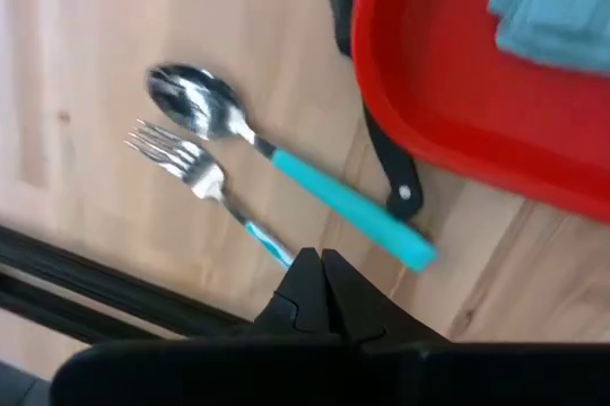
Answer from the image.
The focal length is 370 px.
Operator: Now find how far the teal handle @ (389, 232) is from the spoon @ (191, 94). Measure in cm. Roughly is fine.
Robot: 14 cm.
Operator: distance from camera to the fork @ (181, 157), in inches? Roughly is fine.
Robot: 9 in.
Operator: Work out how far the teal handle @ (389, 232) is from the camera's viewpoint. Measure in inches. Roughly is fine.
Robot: 8 in.
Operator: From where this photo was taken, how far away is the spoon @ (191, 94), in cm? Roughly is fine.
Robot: 21 cm.
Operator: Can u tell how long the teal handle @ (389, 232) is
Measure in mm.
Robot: 111 mm.
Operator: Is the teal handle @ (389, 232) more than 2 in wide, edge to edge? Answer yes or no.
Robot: No.
